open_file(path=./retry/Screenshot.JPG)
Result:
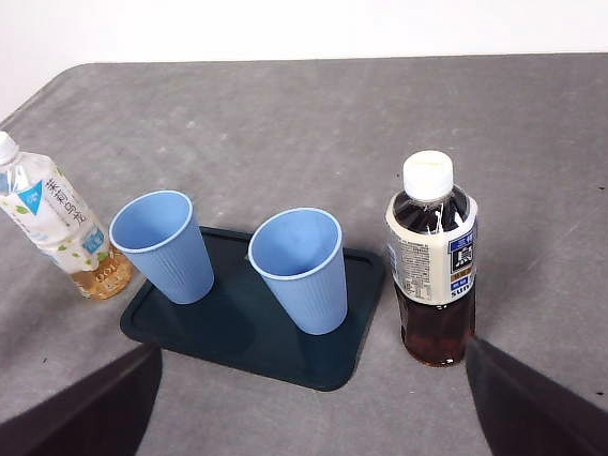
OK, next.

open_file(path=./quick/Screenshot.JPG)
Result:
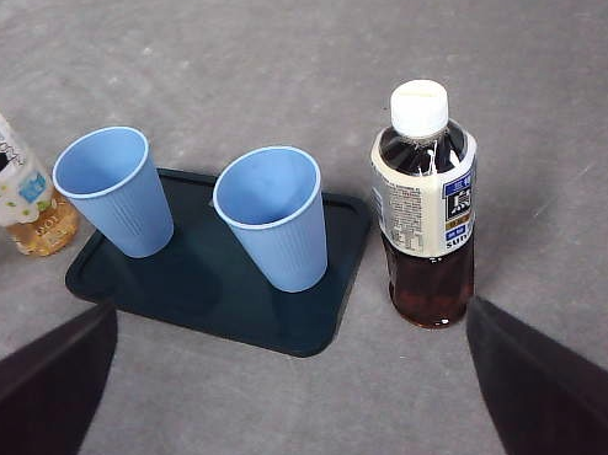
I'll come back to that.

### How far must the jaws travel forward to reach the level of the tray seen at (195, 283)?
The tray seen at (195, 283): 32.8 cm.

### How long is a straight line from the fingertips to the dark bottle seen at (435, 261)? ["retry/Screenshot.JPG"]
Estimated at 21.6 cm.

